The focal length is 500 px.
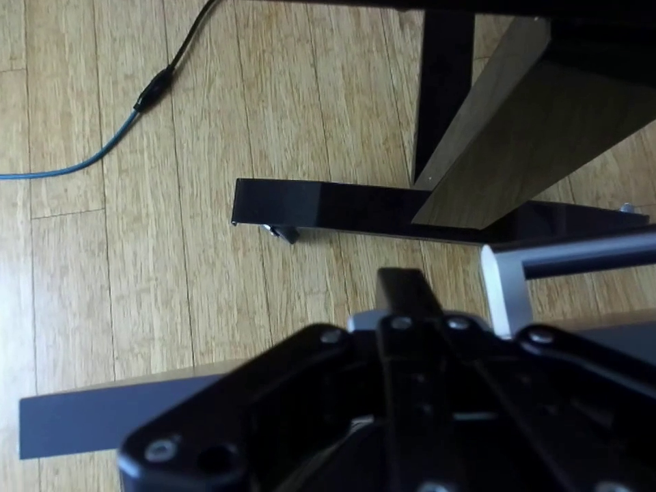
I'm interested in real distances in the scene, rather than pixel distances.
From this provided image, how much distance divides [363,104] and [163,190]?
41.3cm

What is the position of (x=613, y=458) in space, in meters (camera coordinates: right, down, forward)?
(0.043, 0.032, 0.077)

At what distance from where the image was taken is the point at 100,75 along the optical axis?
0.97m

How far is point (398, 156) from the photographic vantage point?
938 millimetres

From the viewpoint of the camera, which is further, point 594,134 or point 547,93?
point 594,134

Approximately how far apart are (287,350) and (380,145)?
0.86 m

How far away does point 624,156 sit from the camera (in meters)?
0.90

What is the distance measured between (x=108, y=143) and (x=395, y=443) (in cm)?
100.1

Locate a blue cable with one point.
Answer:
(29, 174)

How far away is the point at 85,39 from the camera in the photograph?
986 millimetres

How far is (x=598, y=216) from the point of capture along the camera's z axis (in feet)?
2.57

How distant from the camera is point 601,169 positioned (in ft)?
2.93

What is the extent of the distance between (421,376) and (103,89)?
1.04 meters

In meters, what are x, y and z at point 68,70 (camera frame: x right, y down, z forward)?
(-0.517, -0.351, 0.976)

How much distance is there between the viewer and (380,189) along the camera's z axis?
78.7 cm

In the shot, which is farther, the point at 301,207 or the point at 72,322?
the point at 72,322

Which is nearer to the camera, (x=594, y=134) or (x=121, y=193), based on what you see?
(x=594, y=134)

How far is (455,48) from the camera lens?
87.9 cm
